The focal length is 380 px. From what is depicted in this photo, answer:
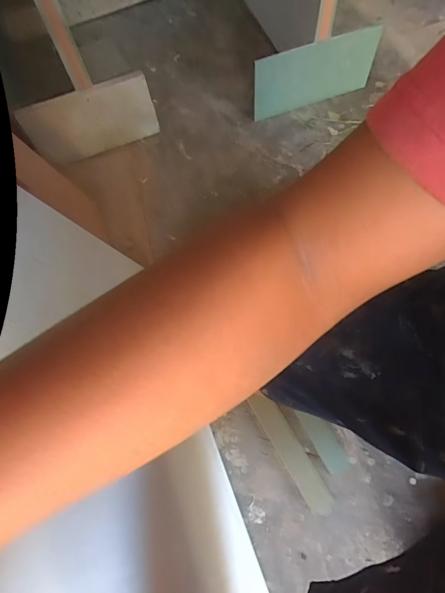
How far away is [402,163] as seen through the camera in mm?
141

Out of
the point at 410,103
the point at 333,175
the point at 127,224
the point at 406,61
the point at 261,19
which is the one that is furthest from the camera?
the point at 261,19

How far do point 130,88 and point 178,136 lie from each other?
0.495ft

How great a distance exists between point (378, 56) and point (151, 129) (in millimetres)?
600

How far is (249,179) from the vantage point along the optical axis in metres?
0.82

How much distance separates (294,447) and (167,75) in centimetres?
88.6

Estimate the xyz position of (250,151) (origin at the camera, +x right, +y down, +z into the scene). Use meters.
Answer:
(0.063, -0.329, 0.849)

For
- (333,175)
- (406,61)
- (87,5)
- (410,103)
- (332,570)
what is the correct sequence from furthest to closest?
(87,5), (406,61), (332,570), (333,175), (410,103)

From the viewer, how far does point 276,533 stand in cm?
55.0

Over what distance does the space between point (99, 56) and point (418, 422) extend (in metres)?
1.13

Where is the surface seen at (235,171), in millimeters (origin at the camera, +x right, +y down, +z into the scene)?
(28, -277, 832)

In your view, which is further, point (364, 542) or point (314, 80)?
point (314, 80)

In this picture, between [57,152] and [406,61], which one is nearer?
[57,152]

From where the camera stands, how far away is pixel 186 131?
34.93 inches

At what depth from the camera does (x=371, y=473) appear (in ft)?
1.88

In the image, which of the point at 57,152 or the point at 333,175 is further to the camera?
the point at 57,152

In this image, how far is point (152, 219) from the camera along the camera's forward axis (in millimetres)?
789

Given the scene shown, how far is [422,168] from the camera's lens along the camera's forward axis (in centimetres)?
13.7

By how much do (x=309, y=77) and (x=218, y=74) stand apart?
0.776 feet

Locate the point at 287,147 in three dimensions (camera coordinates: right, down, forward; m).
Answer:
(0.146, -0.335, 0.848)

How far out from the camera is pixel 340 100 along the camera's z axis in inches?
34.94

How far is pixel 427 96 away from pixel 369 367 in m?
0.33

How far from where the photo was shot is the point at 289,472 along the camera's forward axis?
1.904 feet
